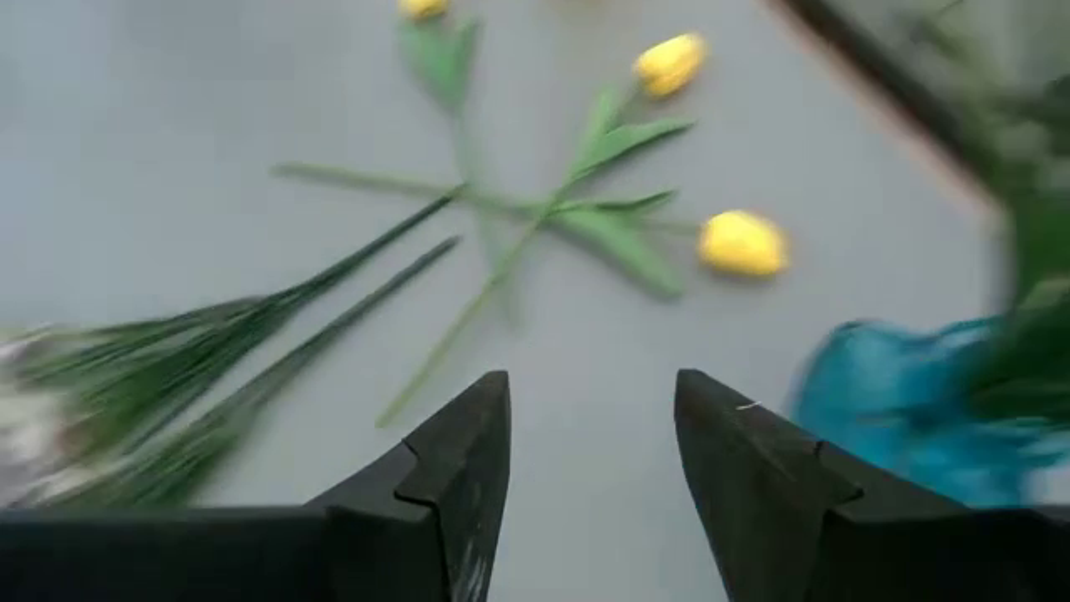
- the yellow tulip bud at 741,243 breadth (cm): 4.9
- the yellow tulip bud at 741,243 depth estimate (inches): 12.1
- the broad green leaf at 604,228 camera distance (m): 0.329
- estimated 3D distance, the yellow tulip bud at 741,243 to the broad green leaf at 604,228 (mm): 79
